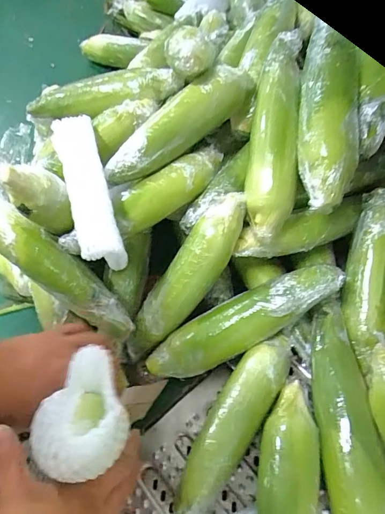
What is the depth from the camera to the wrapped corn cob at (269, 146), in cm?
43.3
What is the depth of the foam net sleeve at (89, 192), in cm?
44.9
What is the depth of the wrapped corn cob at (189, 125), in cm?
46.2
